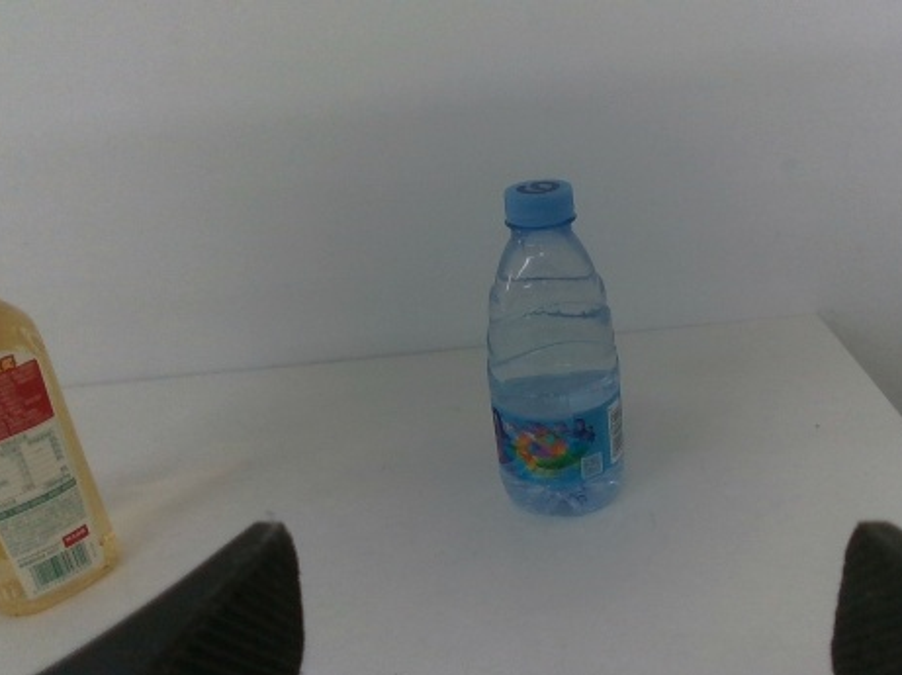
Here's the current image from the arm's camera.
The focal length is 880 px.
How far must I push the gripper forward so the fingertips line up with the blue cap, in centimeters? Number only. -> 29
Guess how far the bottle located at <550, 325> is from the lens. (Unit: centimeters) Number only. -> 41
